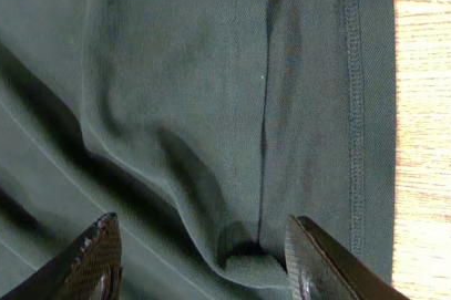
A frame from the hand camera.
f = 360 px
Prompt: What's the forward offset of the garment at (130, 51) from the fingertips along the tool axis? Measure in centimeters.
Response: Only counting the approach direction, the garment is forward of the fingertip plane by 12.1 cm.

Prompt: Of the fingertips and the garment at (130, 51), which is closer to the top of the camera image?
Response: The garment at (130, 51) is closer to the top edge than the fingertips.

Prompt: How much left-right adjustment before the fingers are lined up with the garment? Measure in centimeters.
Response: In the left-right direction, the garment is displaced from the claw by 4.6 cm left.

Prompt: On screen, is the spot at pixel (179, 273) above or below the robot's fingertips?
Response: The spot at pixel (179, 273) appears below the robot's fingertips in the image.

